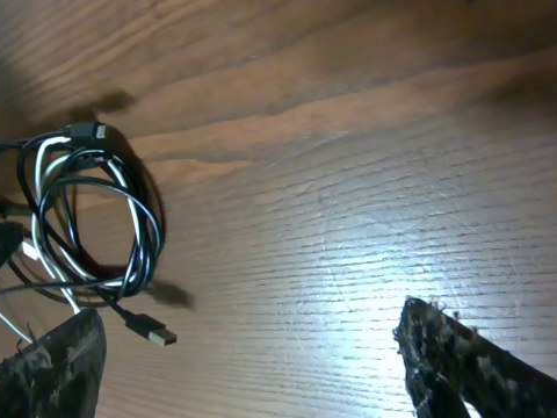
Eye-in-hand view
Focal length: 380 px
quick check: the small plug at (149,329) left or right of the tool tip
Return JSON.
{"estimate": "left"}
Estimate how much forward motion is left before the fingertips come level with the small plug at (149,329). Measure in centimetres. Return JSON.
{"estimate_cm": 10.6}
